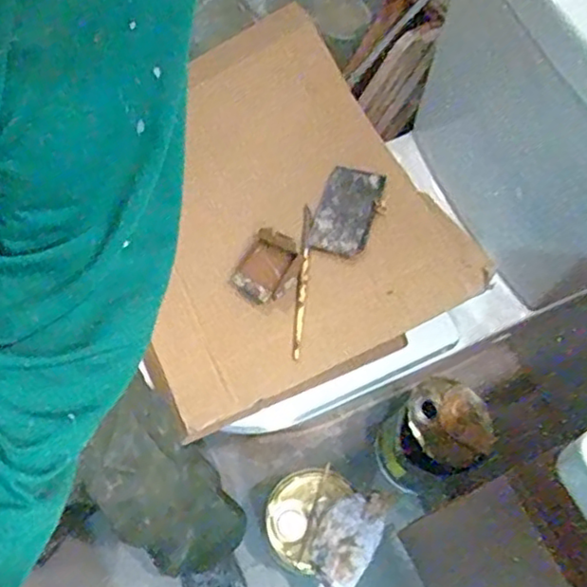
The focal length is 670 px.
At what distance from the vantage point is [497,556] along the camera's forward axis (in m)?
1.047

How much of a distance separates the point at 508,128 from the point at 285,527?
0.655 metres

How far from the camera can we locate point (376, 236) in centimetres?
85.5

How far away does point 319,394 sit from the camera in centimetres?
90.0

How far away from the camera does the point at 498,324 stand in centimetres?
102.4

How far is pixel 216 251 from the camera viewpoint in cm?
86.8

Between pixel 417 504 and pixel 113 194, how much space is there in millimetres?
1001

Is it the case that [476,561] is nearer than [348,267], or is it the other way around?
[348,267]

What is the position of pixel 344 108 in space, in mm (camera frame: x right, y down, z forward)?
(65, -238, 886)

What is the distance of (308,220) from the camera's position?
860 mm

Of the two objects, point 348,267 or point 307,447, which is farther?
point 307,447

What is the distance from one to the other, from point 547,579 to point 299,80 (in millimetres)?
806

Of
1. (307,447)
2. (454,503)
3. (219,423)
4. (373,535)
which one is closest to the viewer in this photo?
(219,423)

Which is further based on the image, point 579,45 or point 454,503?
point 454,503

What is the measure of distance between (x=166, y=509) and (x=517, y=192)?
0.588 metres

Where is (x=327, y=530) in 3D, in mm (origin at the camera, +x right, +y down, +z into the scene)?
(51, 356, 989)

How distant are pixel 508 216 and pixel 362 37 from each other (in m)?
0.401

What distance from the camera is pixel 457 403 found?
109.7 cm

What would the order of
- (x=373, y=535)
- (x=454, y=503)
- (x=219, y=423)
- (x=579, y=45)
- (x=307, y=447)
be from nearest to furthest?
(x=579, y=45) → (x=219, y=423) → (x=373, y=535) → (x=454, y=503) → (x=307, y=447)

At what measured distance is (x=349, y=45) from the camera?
45.26 inches

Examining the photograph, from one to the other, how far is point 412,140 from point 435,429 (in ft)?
1.479

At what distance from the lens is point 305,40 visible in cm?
94.0

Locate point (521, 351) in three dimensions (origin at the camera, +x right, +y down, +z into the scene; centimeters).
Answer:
(42.3, 11.0, 128.2)
